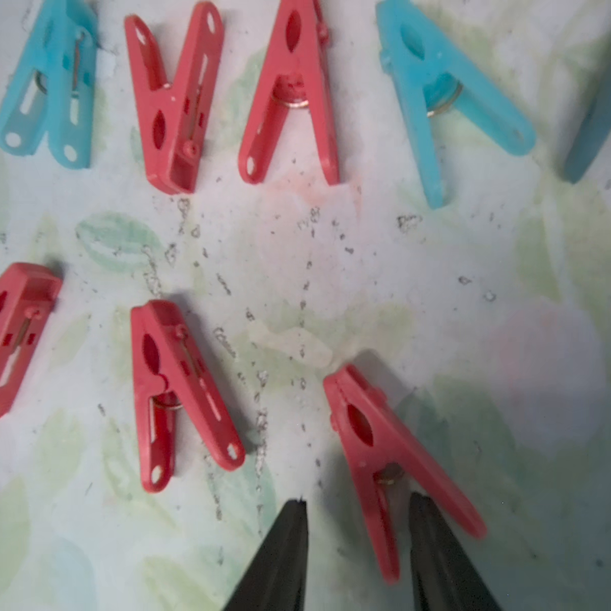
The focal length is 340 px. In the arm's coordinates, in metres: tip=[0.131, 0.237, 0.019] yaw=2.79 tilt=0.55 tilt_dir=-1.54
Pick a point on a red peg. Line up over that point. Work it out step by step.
Red peg: at (380, 444)
Going straight down, the gripper lands at: (351, 513)
Offset right in the picture ≈ 0.009 m
Offset up in the picture ≈ 0.019 m
Picture right, in the arm's axes = (cos(yaw), sin(yaw)) = (cos(2.79), sin(2.79)) = (-0.939, 0.344)
Picture up, in the arm's axes = (-sin(yaw), cos(yaw)) = (-0.344, -0.939)
Move = offset right × picture right + offset up × picture up = 0.009 × (-0.939, 0.344) + 0.019 × (-0.344, -0.939) = (-0.015, -0.015) m
Target = tip + move = (0.131, 0.237) + (-0.015, -0.015) = (0.116, 0.222) m
Length of the move = √((-0.015)² + (-0.015)²) = 0.021 m
Lined up before moving (within 0.02 m)? 0.021 ≥ 0.02, so no
